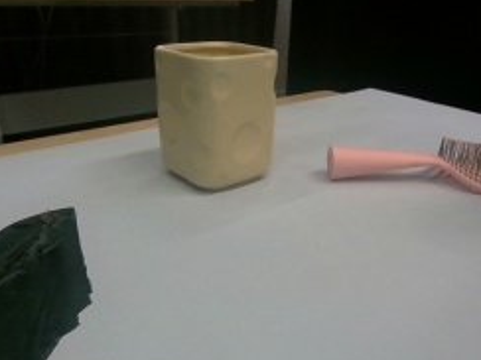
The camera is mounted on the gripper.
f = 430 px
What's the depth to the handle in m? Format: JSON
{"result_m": 0.38}

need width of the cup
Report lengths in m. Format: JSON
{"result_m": 0.10}

